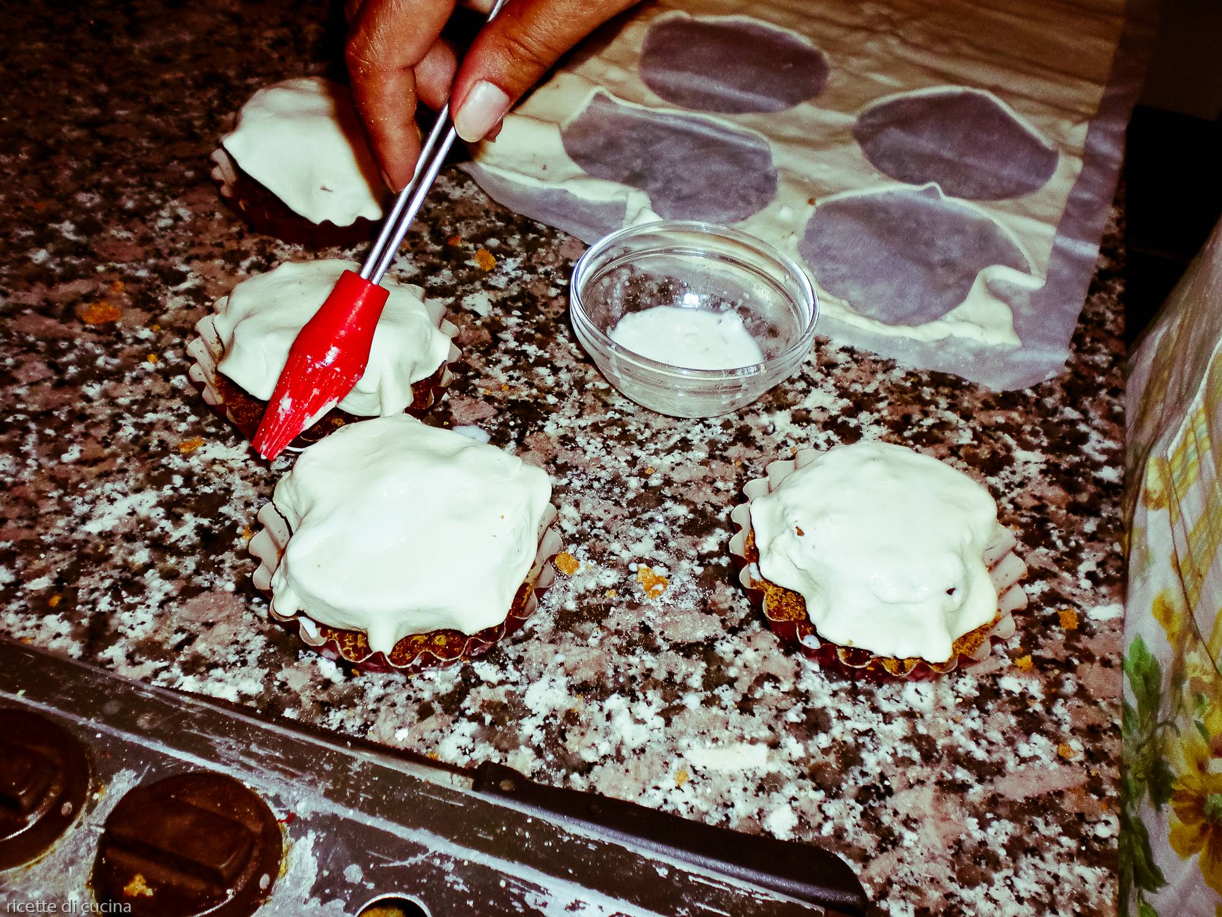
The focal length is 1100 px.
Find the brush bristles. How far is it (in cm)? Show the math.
Location: (298, 408)
Edge pixels: (254, 449), (333, 367)
Size in pixels = √((333 − 254)² + (449 − 367)²) = 114 px
Actual size ≈ 3.0 cm
Depth = focal length × actual size ÷ size in pixels = 1100 × 3.0 ÷ 114 = 28.9 cm
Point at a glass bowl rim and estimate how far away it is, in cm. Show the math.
Location: (698, 230)
Edge pixels: (570, 286), (817, 313)
Size in pixels = √((817 − 570)² + (313 − 286)²) = 248 px
Actual size ≈ 7.6 cm
Depth = focal length × actual size ÷ size in pixels = 1100 × 7.6 ÷ 248 = 33.7 cm
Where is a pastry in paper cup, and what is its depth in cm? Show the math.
Location: (415, 566)
Edge pixels: (256, 559), (555, 529)
Size in pixels = √((555 − 256)² + (559 − 529)²) = 301 px
Actual size ≈ 7.4 cm
Depth = focal length × actual size ÷ size in pixels = 1100 × 7.4 ÷ 301 = 27.0 cm
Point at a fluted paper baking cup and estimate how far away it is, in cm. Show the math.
Location: (409, 644)
Edge pixels: (255, 585), (531, 612)
Size in pixels = √((531 − 255)² + (612 − 585)²) = 277 px
Actual size ≈ 6.9 cm
Depth = focal length × actual size ÷ size in pixels = 1100 × 6.9 ÷ 277 = 27.4 cm
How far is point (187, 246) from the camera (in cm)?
35.9
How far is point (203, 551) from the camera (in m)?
0.292
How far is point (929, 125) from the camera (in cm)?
44.3
